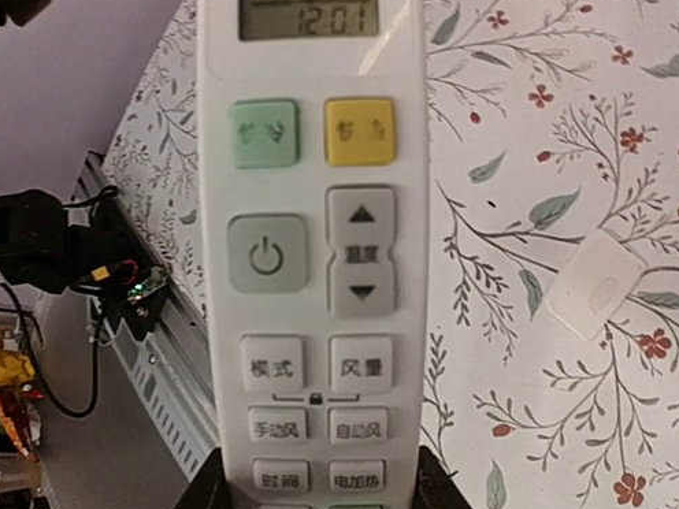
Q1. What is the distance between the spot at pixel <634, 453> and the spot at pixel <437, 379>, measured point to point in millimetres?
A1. Approximately 117 mm.

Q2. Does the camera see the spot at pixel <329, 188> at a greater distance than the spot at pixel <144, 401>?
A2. No.

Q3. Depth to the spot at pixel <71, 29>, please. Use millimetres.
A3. Approximately 472 mm.

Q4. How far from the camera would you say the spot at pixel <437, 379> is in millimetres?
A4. Approximately 255 mm.

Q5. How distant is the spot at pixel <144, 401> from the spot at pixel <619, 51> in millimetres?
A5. Approximately 481 mm.

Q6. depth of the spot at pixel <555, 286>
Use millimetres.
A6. Approximately 221 mm.

